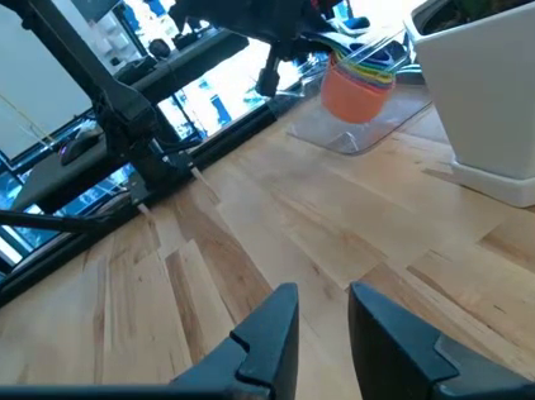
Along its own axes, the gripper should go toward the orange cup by 6.1 cm right and 2.9 cm up.
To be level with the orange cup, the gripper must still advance 40.0 cm.
